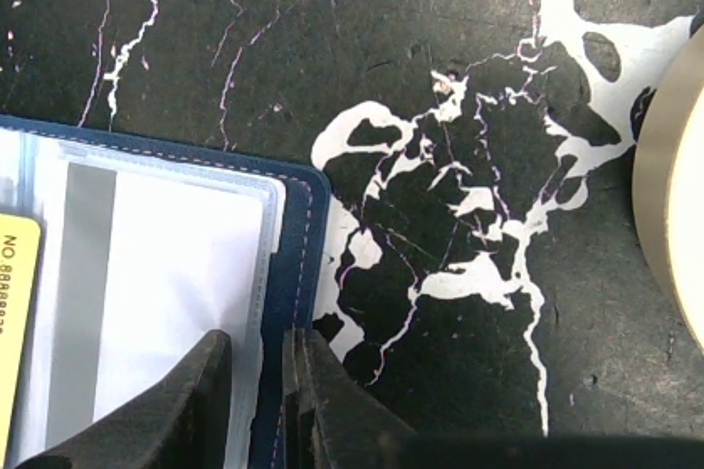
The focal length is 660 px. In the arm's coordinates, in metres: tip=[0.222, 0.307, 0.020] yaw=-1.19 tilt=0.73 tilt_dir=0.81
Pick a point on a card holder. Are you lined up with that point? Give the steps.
Card holder: at (93, 185)
Going straight down, the gripper lands at: (262, 337)
Gap right in the picture ≈ -0.042 m
Gap up in the picture ≈ 0.033 m
Picture right, in the arm's axes = (cos(yaw), sin(yaw)) = (cos(-1.19), sin(-1.19)) = (0.372, -0.928)
Picture up, in the arm's axes = (-sin(yaw), cos(yaw)) = (0.928, 0.372)
Move = gap right × picture right + gap up × picture up = -0.042 × (0.372, -0.928) + 0.033 × (0.928, 0.372) = (0.015, 0.051) m
New position = tip + move = (0.222, 0.307) + (0.015, 0.051) = (0.237, 0.358) m
Distance to move = √(0.015² + 0.051²) = 0.053 m
Lined up (within 0.02 m)? 0.053 ≥ 0.02, so no
